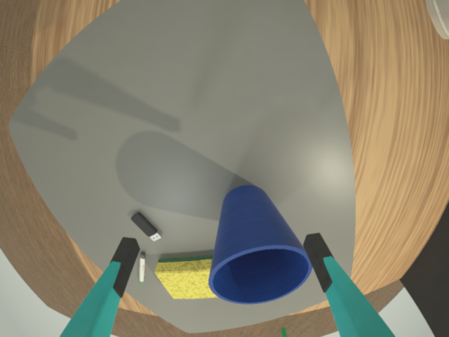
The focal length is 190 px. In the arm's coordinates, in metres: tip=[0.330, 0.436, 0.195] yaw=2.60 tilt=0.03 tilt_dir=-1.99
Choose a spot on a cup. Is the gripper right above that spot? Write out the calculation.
Cup: at (252, 234)
Spot straight below the gripper: (220, 173)
Offset right in the image ~ 0.019 m
Offset up in the image ~ -0.005 m
Image right, in the arm's axes = (cos(yaw), sin(yaw)) = (cos(2.60), sin(2.60)) = (-0.857, 0.516)
Image up, in the arm's axes = (-sin(yaw), cos(yaw)) = (-0.516, -0.857)
Move = offset right * image right + offset up * image up = 0.019 * (-0.857, 0.516) + (-0.005) * (-0.516, -0.857) = (-0.014, 0.014) m
Target = tip + move = (0.330, 0.436) + (-0.014, 0.014) = (0.316, 0.450) m
Length of the move = sqrt((-0.014)**2 + 0.014**2) = 0.01980 m
Lined up (within 0.02 m)? 0.01980 < 0.02, so yes
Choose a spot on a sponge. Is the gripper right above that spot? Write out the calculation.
Sponge: at (186, 276)
Spot straight below the gripper: (220, 173)
Offset right in the image ~ -0.046 m
Offset up in the image ~ -0.133 m
Image right, in the arm's axes = (cos(yaw), sin(yaw)) = (cos(2.60), sin(2.60)) = (-0.857, 0.516)
Image up, in the arm's axes = (-sin(yaw), cos(yaw)) = (-0.516, -0.857)
Move = offset right * image right + offset up * image up = -0.046 * (-0.857, 0.516) + (-0.133) * (-0.516, -0.857) = (0.108, 0.090) m
Target = tip + move = (0.330, 0.436) + (0.108, 0.090) = (0.438, 0.526) m
Length of the move = sqrt(0.108**2 + 0.090**2) = 0.141 m
Lined up (within 0.02 m)? 0.141 >= 0.02, so no
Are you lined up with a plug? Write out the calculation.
Plug: at (146, 226)
Spot straight below the gripper: (220, 173)
Offset right in the image ~ -0.087 m
Offset up in the image ~ -0.063 m
Image right, in the arm's axes = (cos(yaw), sin(yaw)) = (cos(2.60), sin(2.60)) = (-0.857, 0.516)
Image up, in the arm's axes = (-sin(yaw), cos(yaw)) = (-0.516, -0.857)
Move = offset right * image right + offset up * image up = -0.087 * (-0.857, 0.516) + (-0.063) * (-0.516, -0.857) = (0.107, 0.009) m
Target = tip + move = (0.330, 0.436) + (0.107, 0.009) = (0.437, 0.445) m
Length of the move = sqrt(0.107**2 + 0.009**2) = 0.107 m
Lined up (within 0.02 m)? 0.107 >= 0.02, so no
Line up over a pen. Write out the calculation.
Pen: at (142, 266)
Spot straight below the gripper: (220, 173)
Offset right in the image ~ -0.116 m
Offset up in the image ~ -0.143 m
Image right, in the arm's axes = (cos(yaw), sin(yaw)) = (cos(2.60), sin(2.60)) = (-0.857, 0.516)
Image up, in the arm's axes = (-sin(yaw), cos(yaw)) = (-0.516, -0.857)
Move = offset right * image right + offset up * image up = -0.116 * (-0.857, 0.516) + (-0.143) * (-0.516, -0.857) = (0.173, 0.063) m
Target = tip + move = (0.330, 0.436) + (0.173, 0.063) = (0.503, 0.499) m
Length of the move = sqrt(0.173**2 + 0.063**2) = 0.184 m
Lined up before the move (within 0.02 m)? 0.184 >= 0.02, so no
